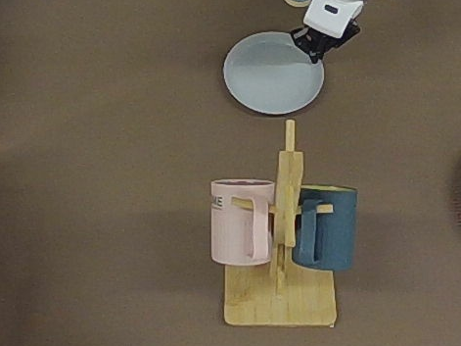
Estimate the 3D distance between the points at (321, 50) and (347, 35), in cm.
5.7
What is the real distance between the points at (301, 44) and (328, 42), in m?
0.056
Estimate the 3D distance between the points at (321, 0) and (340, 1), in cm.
2.8
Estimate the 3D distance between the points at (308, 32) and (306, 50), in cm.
5.1
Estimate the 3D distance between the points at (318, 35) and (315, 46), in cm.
3.4
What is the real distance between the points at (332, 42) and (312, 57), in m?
0.059
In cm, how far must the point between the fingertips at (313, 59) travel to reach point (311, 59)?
2.0
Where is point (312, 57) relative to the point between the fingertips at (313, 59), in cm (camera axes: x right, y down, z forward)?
-0.4, -0.2, -2.2
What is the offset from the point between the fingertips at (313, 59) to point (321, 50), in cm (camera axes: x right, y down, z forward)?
1.1, -1.4, -3.4
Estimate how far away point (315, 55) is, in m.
1.100
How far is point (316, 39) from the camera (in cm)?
104.9
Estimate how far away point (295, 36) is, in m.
1.037
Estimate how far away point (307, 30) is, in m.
1.030
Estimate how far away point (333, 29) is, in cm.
91.4
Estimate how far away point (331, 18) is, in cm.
91.7
